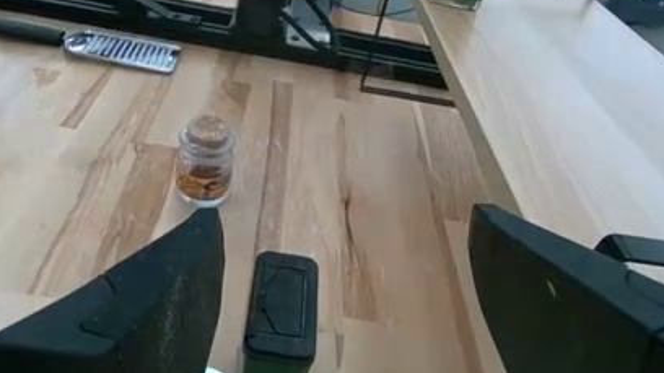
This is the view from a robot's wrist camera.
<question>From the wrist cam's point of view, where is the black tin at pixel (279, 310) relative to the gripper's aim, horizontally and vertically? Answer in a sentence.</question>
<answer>To point right at the black tin, I need to shift 2.1 cm left and 9.8 cm down.</answer>
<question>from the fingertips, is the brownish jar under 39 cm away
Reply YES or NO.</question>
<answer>YES.</answer>
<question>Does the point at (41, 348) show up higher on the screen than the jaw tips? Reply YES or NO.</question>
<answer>NO.</answer>
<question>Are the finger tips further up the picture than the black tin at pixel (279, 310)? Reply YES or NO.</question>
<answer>YES.</answer>
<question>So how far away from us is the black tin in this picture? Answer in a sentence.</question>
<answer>From the viewpoint of this photo, the black tin is 23.6 cm away.</answer>
